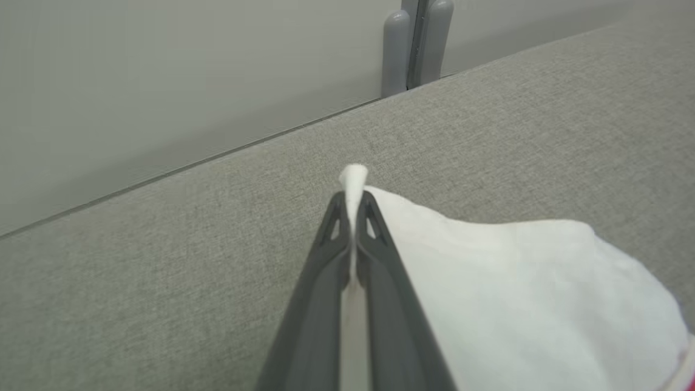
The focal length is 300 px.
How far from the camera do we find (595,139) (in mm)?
145

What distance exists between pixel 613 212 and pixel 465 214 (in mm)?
66

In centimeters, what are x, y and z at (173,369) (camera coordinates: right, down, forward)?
(-6.7, 6.8, 11.8)

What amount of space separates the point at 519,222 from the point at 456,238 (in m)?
0.030

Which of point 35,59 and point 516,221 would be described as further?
point 35,59

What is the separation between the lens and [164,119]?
0.419m

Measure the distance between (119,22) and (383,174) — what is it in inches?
13.35

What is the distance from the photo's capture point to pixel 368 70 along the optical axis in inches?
17.77

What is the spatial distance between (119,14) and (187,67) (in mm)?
84

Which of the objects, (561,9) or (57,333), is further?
(561,9)

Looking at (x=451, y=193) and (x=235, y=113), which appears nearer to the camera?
(x=451, y=193)

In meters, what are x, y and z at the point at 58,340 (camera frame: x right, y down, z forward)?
(-0.126, 0.064, 0.130)

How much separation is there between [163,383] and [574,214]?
18.4 centimetres

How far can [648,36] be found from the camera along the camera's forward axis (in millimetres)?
191

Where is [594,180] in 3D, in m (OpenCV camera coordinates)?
(0.118, -0.007, 0.133)

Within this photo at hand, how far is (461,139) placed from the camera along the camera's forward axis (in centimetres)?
15.5

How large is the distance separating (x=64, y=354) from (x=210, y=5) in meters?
0.329

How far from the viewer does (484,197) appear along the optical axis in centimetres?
13.6

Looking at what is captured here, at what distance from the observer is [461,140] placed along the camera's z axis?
0.155m

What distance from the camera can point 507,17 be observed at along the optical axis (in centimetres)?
43.9

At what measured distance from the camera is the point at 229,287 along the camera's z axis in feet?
0.431

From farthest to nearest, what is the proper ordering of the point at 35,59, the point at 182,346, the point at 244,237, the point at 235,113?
the point at 235,113 > the point at 35,59 > the point at 244,237 > the point at 182,346

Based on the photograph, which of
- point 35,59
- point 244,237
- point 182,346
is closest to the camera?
point 182,346
